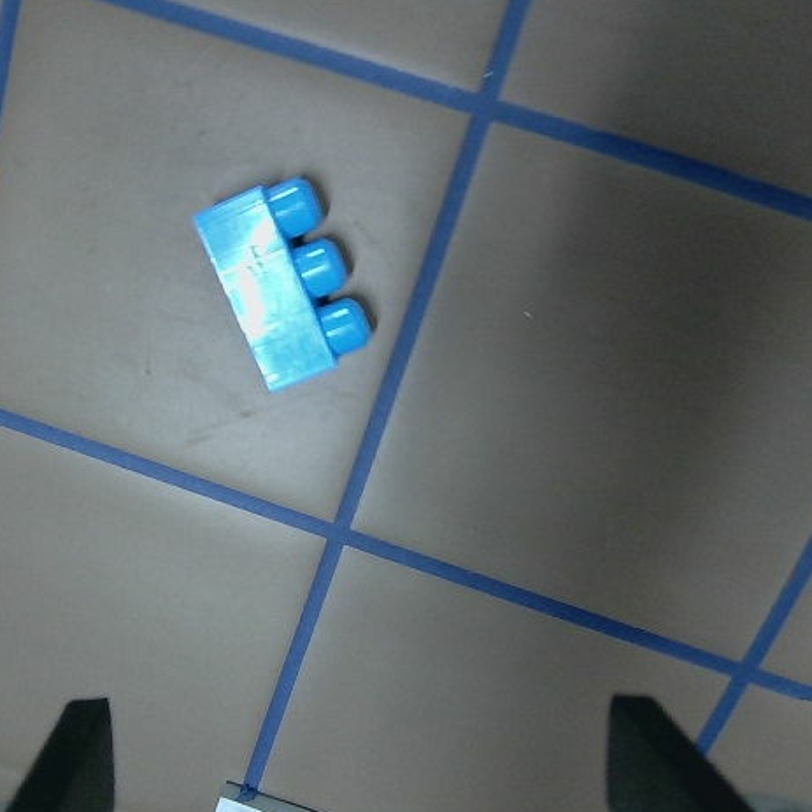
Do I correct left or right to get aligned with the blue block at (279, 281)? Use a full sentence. Aligning the TCP with the blue block at (279, 281) requires a shift to the left.
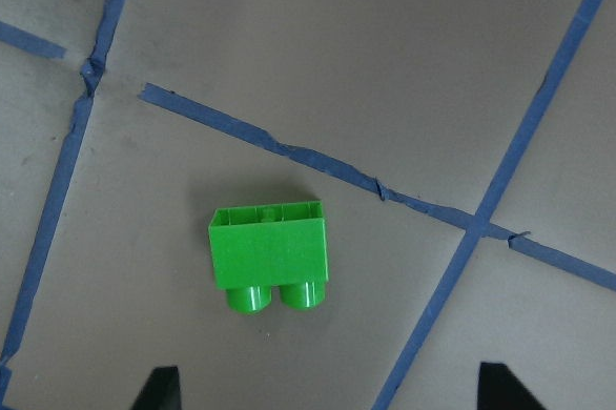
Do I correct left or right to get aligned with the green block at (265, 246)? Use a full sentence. Aligning the TCP with the green block at (265, 246) requires a shift to the left.
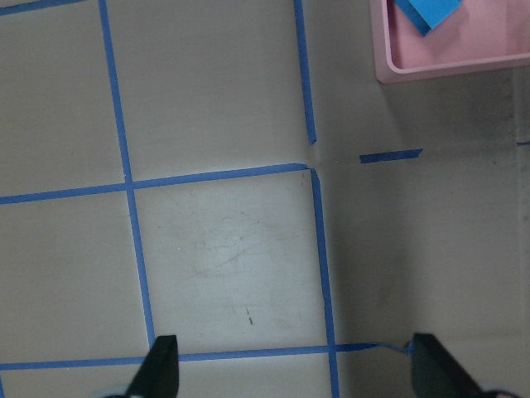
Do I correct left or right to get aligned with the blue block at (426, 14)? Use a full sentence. Aligning the TCP with the blue block at (426, 14) requires a shift to the right.
